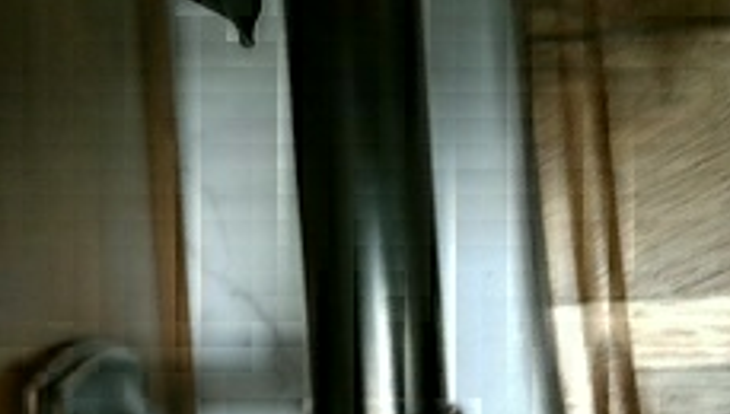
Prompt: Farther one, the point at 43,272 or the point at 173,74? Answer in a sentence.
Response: The point at 173,74 is farther.

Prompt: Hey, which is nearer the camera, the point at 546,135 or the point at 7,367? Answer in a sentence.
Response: The point at 7,367 is nearer the lens.

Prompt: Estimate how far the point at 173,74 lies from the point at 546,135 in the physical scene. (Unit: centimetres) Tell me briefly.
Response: Just about 8.6 cm.

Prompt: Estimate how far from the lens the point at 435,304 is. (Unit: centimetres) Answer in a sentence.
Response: It's about 15.1 cm away.

